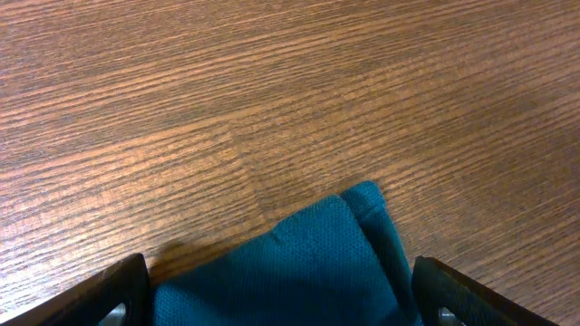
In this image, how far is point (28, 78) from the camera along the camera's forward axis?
0.378 feet

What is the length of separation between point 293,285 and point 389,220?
0.143 ft

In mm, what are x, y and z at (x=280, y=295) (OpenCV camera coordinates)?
(-2, 46, 101)

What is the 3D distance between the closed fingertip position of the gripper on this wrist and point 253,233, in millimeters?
20

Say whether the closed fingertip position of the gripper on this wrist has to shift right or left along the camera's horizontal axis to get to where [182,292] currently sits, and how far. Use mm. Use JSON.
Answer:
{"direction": "left", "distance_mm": 35}

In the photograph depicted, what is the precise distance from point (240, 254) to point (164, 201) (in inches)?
1.33

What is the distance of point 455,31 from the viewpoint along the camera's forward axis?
5.61 inches

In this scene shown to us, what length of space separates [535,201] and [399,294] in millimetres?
73

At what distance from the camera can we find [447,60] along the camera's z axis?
13.7 cm

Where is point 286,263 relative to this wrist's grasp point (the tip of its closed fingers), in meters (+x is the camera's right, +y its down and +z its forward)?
(0.000, 0.001, 0.008)

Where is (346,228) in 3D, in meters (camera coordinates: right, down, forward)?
(0.021, 0.024, 0.107)

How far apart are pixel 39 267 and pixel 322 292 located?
0.314ft

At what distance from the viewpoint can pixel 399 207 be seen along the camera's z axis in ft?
0.377

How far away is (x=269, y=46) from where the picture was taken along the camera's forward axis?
130 millimetres

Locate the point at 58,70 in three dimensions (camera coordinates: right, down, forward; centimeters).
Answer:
(-9.2, -3.7, 11.7)

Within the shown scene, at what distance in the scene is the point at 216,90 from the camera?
12.1cm

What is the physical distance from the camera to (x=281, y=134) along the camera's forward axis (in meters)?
0.119

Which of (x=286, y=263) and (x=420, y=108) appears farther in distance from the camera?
(x=420, y=108)

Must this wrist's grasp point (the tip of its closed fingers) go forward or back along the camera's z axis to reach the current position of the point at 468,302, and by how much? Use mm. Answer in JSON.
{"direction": "back", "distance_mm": 26}

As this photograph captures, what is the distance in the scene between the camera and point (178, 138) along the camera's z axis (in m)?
0.114

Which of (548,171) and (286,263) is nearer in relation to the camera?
(286,263)

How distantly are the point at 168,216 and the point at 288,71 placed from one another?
0.076 metres

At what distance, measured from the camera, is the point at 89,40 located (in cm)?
12.2

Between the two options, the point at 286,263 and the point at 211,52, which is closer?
the point at 286,263

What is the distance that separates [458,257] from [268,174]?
0.079 metres
